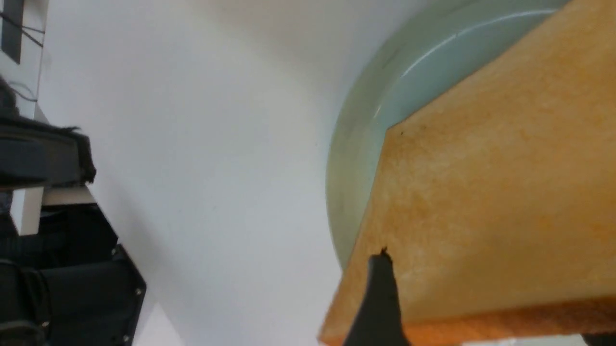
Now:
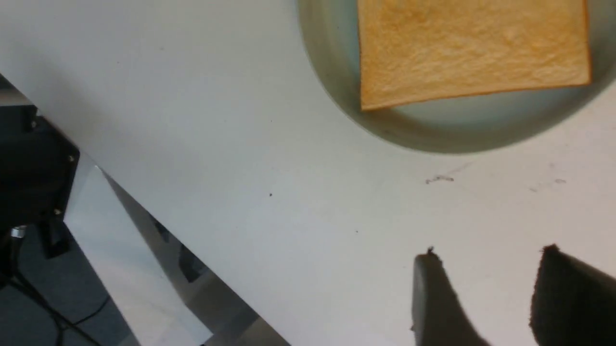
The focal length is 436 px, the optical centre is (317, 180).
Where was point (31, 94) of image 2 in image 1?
[116, 227]
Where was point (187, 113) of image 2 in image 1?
[231, 276]
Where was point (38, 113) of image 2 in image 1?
[118, 242]
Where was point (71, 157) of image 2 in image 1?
[138, 290]
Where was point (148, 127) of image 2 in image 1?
[199, 280]
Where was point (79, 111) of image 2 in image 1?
[148, 250]
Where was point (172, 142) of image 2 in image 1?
[217, 302]
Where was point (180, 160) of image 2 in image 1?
[223, 322]
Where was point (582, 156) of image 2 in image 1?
out of view
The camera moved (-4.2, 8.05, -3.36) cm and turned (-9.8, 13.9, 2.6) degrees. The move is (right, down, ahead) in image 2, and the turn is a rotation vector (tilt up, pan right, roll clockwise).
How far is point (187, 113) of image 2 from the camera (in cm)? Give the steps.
Same point in image 1: (231, 276)
Lens distortion: small
With the camera's turn undone = (231, 276) rotated by (9.8, -13.9, -2.6) degrees = (120, 211)
Shift in y = 211 - 113 = 98 px
Pixels from centre = 211 - 180 = 31 px
Depth = (focal length · move down - pixels from centre · move ahead) / shift = (436 · 8.05 - 31 · (-3.36)) / 98 = (3509.8 - (-104.16)) / 98 = 3613.96 / 98 = 36.9 cm
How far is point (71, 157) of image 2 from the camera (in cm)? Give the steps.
Same point in image 1: (138, 290)
Lens distortion: small
With the camera's turn undone = (138, 290) rotated by (9.8, -13.9, -2.6) degrees = (11, 234)
Shift in y = 234 - 157 = 77 px
Pixels from centre = 234 - 180 = 54 px
Depth = (focal length · move down - pixels from centre · move ahead) / shift = (436 · 8.05 - 54 · (-3.36)) / 77 = (3509.8 - (-181.44)) / 77 = 3691.24 / 77 = 47.9 cm
